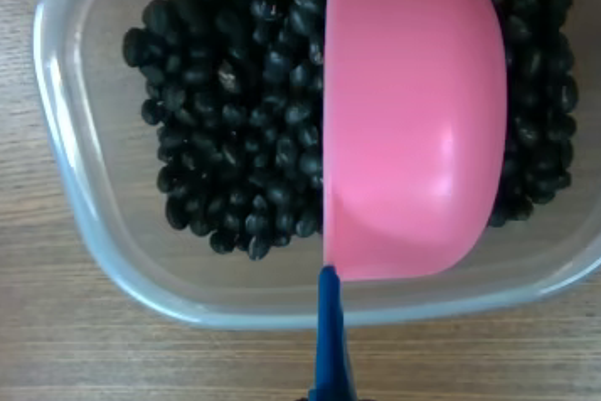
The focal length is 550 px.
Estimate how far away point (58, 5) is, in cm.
13.7
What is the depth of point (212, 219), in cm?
18.3
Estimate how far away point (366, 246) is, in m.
0.121
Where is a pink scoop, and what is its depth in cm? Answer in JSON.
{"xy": [416, 83], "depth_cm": 11.4}
